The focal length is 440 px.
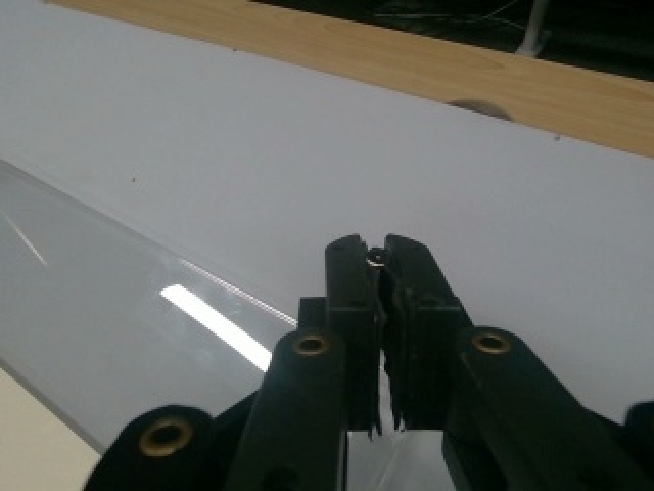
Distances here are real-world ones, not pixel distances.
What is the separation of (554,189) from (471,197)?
3.7 centimetres

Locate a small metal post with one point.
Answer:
(375, 256)

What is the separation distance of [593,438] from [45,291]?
7.44 inches

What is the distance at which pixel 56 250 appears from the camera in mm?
189

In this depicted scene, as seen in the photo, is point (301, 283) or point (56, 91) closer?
point (301, 283)

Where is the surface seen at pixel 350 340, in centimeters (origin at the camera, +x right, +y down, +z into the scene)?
(0.4, 1.6, 7.6)

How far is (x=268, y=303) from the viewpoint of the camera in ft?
0.541

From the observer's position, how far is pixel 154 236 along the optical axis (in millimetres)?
190

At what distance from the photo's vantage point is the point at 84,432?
0.140m

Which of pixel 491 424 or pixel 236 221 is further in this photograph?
pixel 236 221

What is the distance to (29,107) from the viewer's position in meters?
0.262

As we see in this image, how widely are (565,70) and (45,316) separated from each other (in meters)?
0.309

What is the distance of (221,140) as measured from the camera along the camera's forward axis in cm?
22.8

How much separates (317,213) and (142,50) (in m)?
0.197

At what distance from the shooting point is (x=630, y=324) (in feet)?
0.490

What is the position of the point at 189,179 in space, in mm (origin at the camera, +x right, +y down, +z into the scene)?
(-65, -31, 211)

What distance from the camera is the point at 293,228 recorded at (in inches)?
7.37

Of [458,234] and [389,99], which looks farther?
[389,99]
